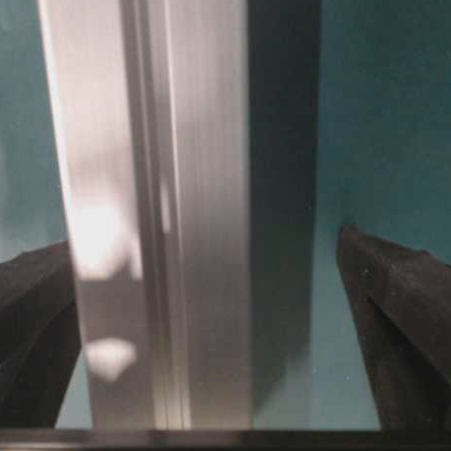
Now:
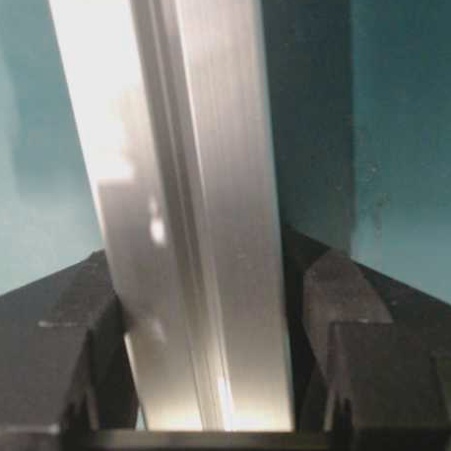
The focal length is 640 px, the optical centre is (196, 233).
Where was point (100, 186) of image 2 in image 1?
moved
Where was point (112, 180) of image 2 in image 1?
moved
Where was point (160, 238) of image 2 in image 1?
moved
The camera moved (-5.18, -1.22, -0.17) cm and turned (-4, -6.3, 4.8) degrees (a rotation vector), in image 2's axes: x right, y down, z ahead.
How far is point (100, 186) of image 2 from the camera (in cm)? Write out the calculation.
Match in image 1: it moved, so can't triangulate
Estimated depth ≈ 10.6 cm
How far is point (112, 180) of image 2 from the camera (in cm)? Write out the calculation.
Match in image 1: it moved, so can't triangulate
Estimated depth ≈ 10.6 cm
